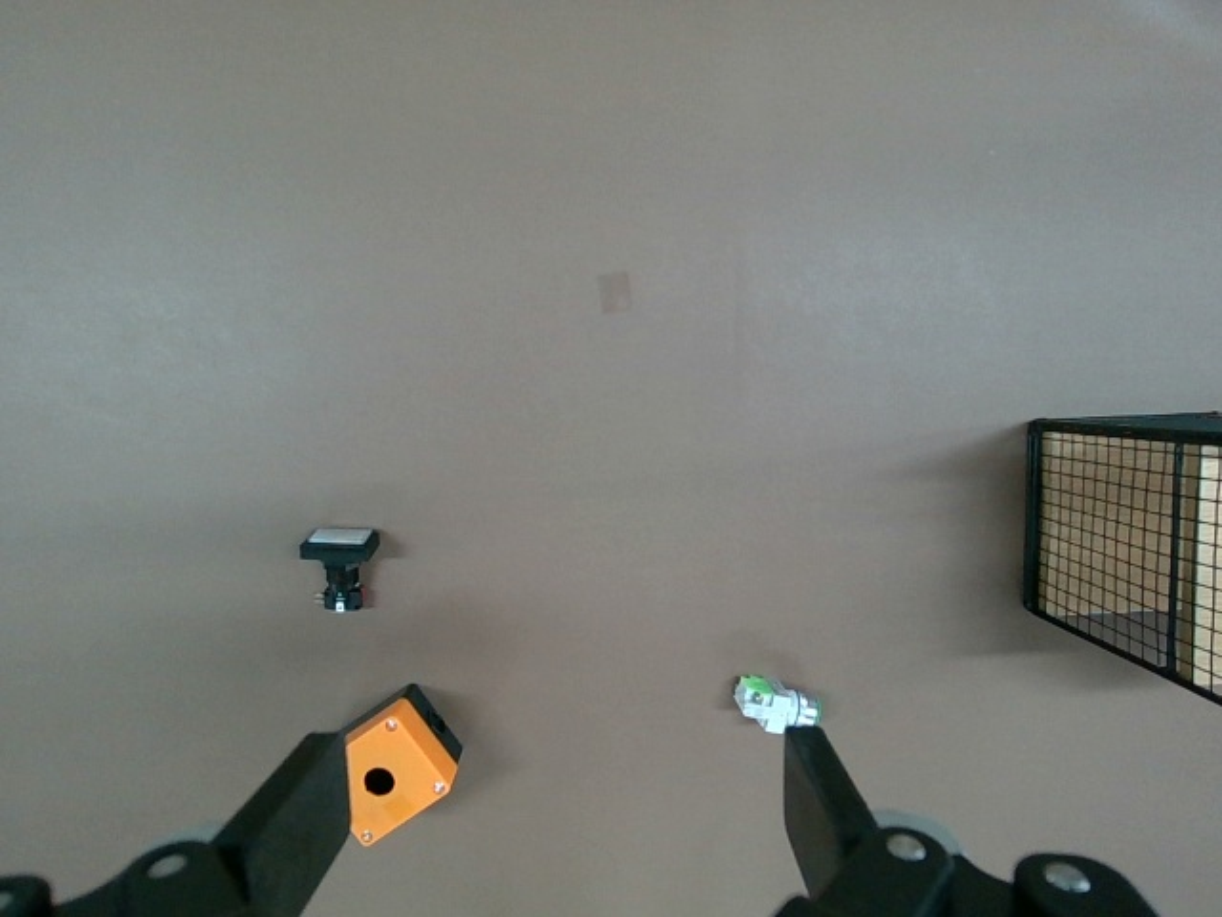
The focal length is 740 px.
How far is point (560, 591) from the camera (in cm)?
58.4
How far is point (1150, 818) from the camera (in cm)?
62.8
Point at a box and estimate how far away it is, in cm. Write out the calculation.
Location: (398, 770)
Edge pixels: (358, 718), (422, 811)
Size in the image = √((422 - 358)² + (811 - 718)²) = 113 px
True size ≈ 8.1 cm
Distance = focal length × true size / size in the image = 740 × 8.1 / 113 = 53.0 cm
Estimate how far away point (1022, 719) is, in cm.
61.3
